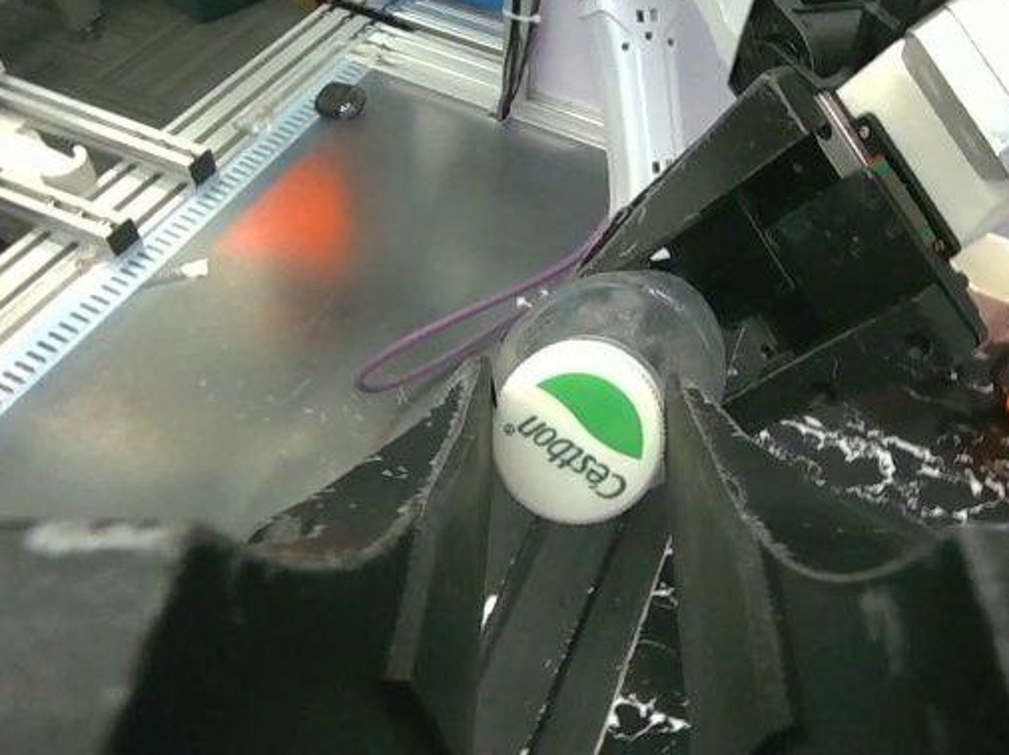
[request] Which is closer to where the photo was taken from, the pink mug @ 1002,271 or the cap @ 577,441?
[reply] It's the cap.
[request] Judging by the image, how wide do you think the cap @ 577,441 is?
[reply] 3.0 centimeters, roughly.
